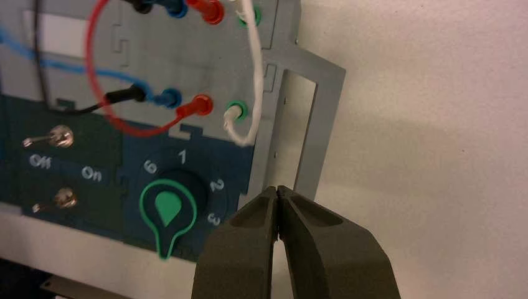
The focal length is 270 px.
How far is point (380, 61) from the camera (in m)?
0.183
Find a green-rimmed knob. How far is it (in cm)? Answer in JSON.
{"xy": [173, 199], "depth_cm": 17.7}
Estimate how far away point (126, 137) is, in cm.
19.5
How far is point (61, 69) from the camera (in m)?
0.188
